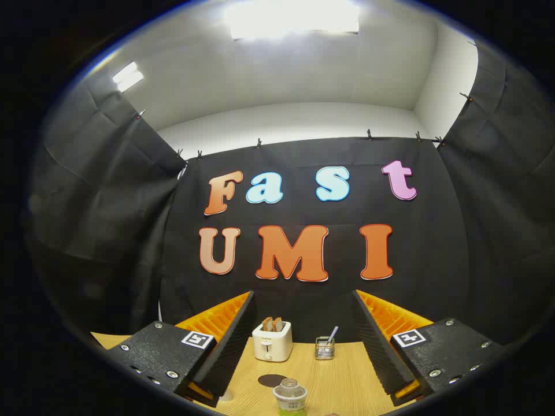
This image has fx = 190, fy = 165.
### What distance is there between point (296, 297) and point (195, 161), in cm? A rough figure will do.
146

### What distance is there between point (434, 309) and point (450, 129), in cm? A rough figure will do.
125

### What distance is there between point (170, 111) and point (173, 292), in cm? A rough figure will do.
287

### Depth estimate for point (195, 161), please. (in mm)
1531

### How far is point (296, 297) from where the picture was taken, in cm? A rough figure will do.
73

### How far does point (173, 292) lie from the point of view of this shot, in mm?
932

